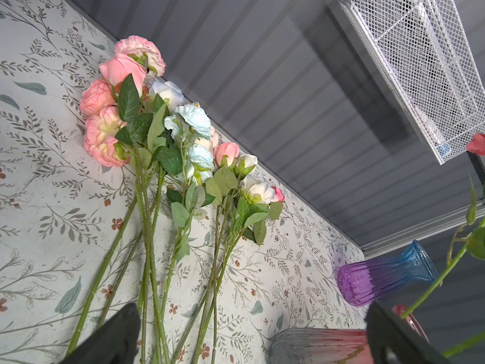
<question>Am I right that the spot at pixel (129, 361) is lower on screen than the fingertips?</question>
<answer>yes</answer>
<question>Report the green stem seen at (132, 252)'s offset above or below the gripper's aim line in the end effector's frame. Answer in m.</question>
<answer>0.121 m down</answer>
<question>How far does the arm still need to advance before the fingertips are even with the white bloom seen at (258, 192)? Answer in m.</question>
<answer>about 0.363 m</answer>
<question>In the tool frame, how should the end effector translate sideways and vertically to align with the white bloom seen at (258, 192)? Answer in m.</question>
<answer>0.016 m to the right / 0.145 m down</answer>
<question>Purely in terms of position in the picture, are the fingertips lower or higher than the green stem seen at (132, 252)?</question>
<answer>lower</answer>
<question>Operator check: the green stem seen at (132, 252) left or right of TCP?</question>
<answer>left</answer>
